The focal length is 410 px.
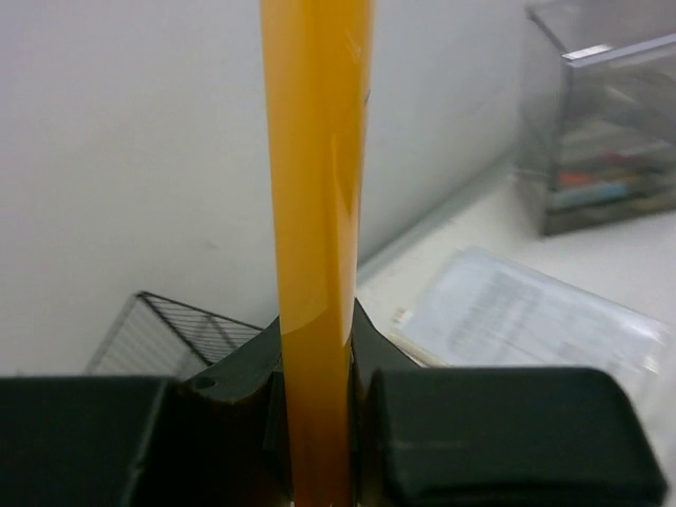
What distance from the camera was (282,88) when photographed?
0.065 m

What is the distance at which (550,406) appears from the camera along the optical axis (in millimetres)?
33

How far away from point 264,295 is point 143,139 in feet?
1.057

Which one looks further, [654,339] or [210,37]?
[654,339]

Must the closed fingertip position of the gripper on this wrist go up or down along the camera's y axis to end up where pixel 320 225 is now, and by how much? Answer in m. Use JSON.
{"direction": "up", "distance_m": 0.022}

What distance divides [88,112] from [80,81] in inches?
1.22

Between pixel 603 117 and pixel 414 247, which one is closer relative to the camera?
pixel 603 117

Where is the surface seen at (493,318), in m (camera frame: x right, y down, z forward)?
(0.238, 0.092, 0.640)

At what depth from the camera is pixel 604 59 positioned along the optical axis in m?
0.512

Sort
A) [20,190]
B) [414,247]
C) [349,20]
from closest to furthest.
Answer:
[349,20]
[20,190]
[414,247]

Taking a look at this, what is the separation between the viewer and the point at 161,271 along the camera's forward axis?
0.579 metres

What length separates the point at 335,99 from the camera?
6.6 cm

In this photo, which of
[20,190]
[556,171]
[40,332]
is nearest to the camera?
[20,190]

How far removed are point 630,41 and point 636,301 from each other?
0.354 meters

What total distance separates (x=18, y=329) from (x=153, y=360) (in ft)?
0.602

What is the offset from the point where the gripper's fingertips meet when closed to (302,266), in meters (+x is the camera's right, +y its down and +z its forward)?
(-0.001, -0.015, -0.076)

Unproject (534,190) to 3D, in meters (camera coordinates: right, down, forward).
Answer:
(0.335, -0.118, 0.708)

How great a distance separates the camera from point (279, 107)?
0.217 feet

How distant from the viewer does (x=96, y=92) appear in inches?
17.12

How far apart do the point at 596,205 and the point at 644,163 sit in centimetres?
8.9

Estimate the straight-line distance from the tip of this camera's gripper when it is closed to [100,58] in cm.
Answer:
43.0

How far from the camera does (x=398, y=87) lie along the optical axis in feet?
2.185

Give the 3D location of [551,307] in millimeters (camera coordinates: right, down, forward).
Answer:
(323, 75, 628)

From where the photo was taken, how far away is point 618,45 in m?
0.503

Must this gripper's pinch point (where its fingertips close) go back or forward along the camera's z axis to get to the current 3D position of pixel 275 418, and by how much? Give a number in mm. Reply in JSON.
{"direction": "back", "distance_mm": 75}

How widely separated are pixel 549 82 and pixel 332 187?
0.613m
